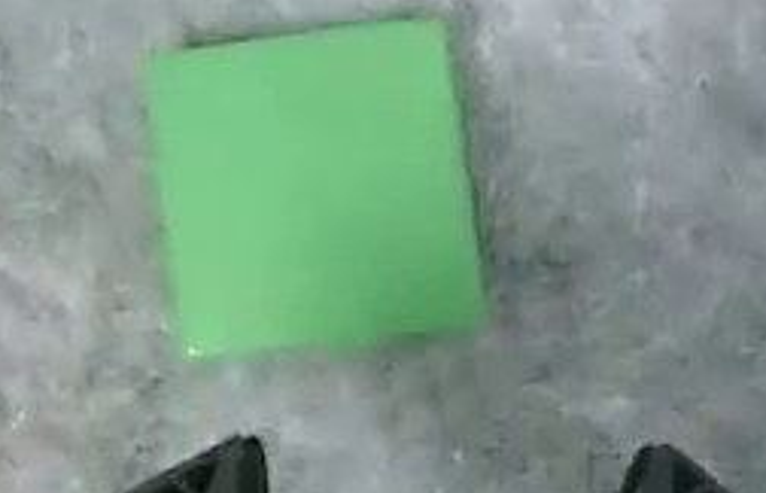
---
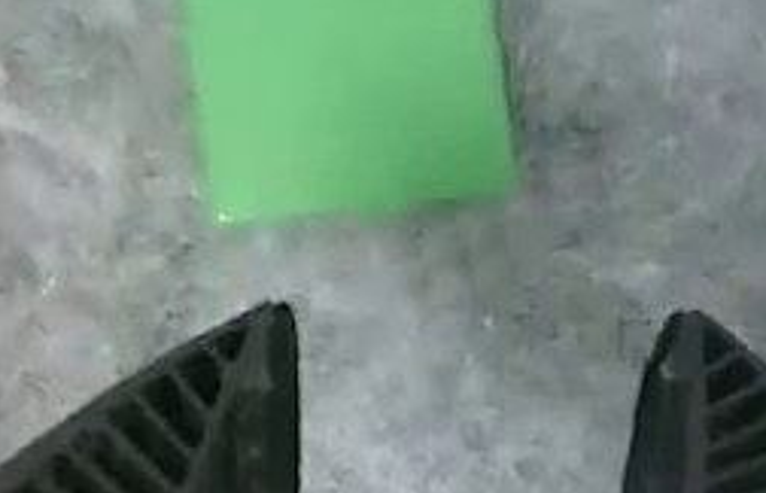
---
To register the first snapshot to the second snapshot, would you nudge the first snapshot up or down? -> up
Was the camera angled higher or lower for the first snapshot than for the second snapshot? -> higher
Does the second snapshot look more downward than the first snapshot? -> yes
